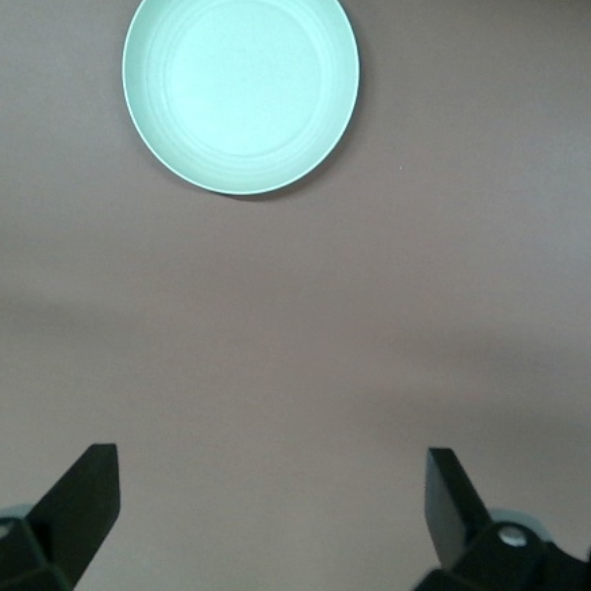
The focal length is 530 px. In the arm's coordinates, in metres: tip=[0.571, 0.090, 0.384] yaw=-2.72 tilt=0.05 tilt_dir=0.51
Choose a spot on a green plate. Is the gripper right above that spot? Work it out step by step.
Green plate: at (242, 71)
Spot straight below the gripper: (315, 281)
Offset right in the picture ≈ -0.069 m
Offset up in the picture ≈ 0.212 m
Picture right, in the arm's axes = (cos(yaw), sin(yaw)) = (cos(-2.72), sin(-2.72)) = (-0.912, -0.409)
Picture up, in the arm's axes = (-sin(yaw), cos(yaw)) = (0.409, -0.912)
Move = offset right * picture right + offset up * picture up = -0.069 * (-0.912, -0.409) + 0.212 * (0.409, -0.912) = (0.150, -0.165) m
Goal = tip + move = (0.571, 0.090) + (0.150, -0.165) = (0.721, -0.075) m
Length of the move = sqrt(0.150^2 + (-0.165)^2) = 0.223 m
Lined up (within 0.02 m)? 0.223 >= 0.02, so no
